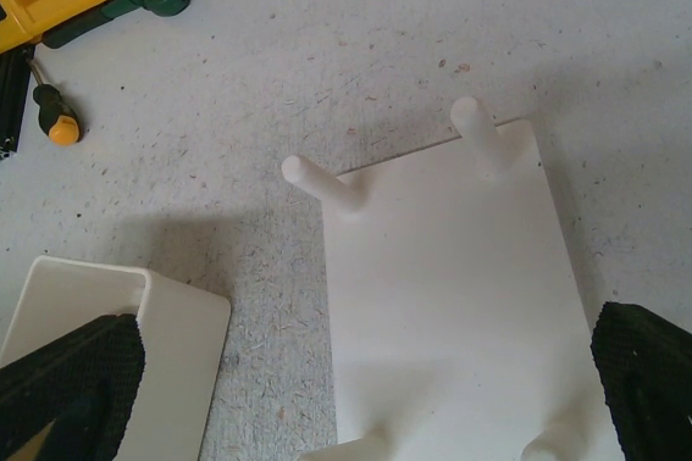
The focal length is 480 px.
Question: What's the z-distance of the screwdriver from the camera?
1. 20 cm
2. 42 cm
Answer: 2

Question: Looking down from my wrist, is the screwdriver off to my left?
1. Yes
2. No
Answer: 1

